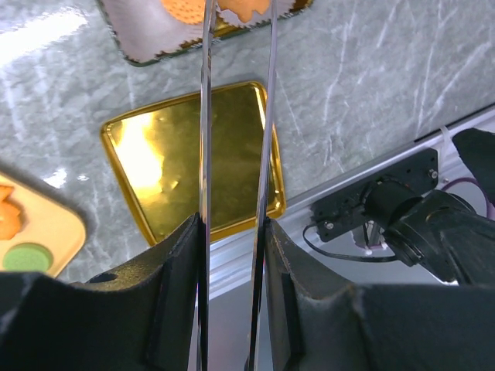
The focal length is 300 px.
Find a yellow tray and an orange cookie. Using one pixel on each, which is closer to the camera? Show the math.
Yellow tray: pixel (151, 141), depth ~ 32.0 cm
Orange cookie: pixel (186, 11), depth ~ 25.9 cm
Compare the depths: 25.9 < 32.0
Answer: orange cookie
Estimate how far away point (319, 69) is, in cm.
33.7
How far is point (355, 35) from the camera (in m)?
0.33
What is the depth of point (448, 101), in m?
0.41
